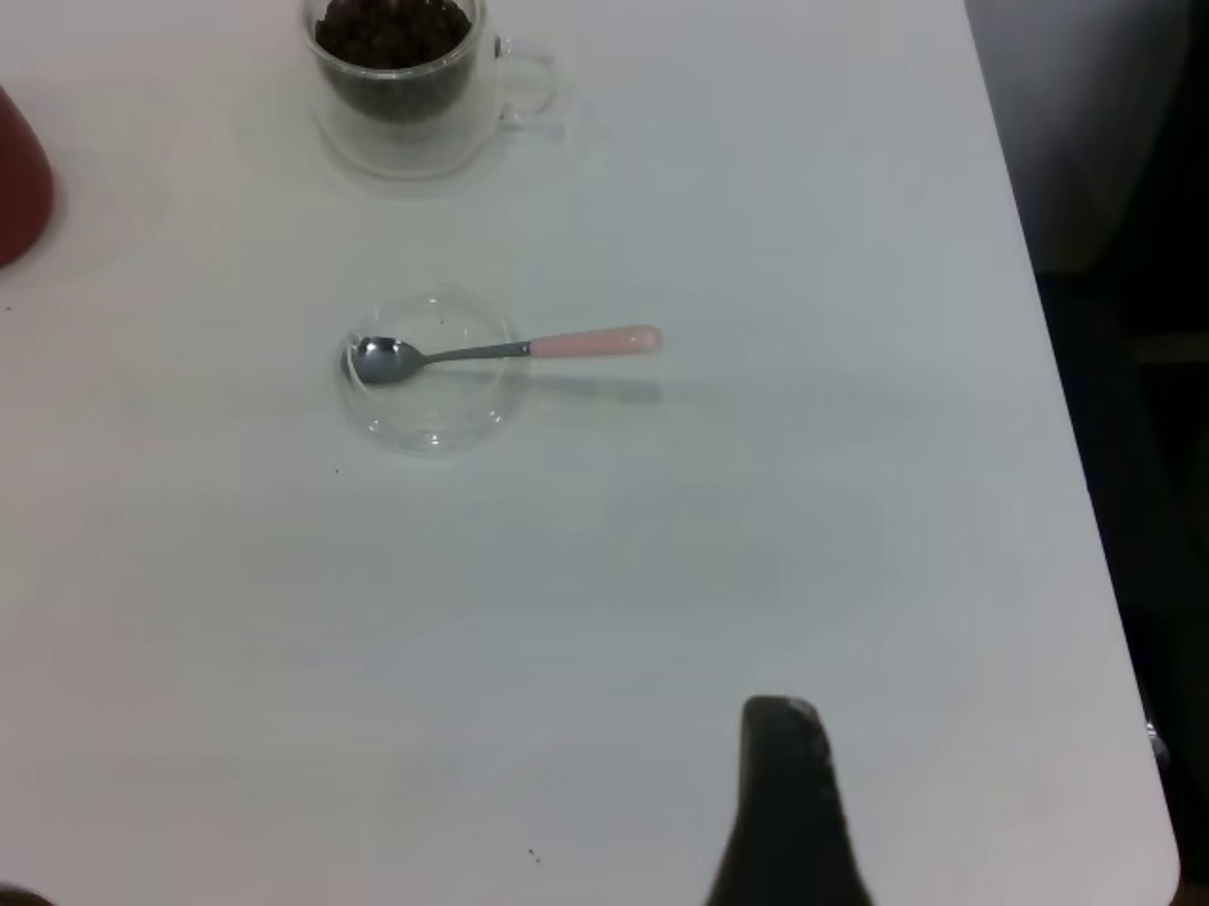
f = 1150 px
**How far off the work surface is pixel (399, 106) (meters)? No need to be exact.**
0.04

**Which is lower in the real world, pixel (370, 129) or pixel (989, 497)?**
pixel (989, 497)

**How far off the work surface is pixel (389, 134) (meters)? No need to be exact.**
0.02

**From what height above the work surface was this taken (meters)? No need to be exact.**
0.45

